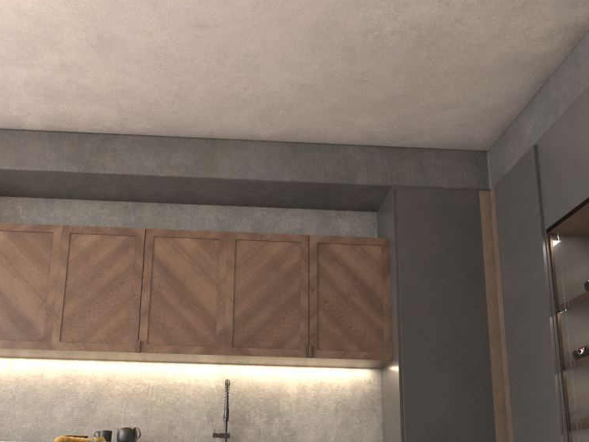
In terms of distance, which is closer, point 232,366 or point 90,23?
point 90,23

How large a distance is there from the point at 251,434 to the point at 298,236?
1408mm

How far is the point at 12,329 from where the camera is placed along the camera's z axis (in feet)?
14.4

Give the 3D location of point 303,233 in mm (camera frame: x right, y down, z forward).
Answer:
(63, 97, 5229)

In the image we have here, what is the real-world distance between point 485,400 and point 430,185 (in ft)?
4.95

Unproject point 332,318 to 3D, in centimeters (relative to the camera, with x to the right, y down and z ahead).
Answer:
(25, 66, 466)

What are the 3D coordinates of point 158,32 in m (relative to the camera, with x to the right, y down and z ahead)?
(-0.73, -1.00, 3.79)

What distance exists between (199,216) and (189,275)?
67 centimetres

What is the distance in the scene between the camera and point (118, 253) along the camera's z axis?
4.66 metres

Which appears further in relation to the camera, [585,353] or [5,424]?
[5,424]

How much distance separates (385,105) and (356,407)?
2.05 metres

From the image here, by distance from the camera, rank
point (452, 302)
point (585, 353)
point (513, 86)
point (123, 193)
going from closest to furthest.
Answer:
point (585, 353)
point (513, 86)
point (452, 302)
point (123, 193)

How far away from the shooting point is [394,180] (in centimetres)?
492

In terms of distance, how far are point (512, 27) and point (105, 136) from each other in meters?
2.67

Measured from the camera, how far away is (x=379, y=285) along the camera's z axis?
15.7 feet

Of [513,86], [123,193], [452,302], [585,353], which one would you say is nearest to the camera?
[585,353]

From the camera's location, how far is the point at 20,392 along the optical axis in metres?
4.58

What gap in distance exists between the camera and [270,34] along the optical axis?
3.81 m

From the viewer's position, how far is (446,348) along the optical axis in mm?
4510

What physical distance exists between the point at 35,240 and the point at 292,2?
2.37 m

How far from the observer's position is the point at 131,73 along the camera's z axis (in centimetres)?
414

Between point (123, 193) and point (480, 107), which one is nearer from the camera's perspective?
point (480, 107)

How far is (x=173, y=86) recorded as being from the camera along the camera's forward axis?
428 cm
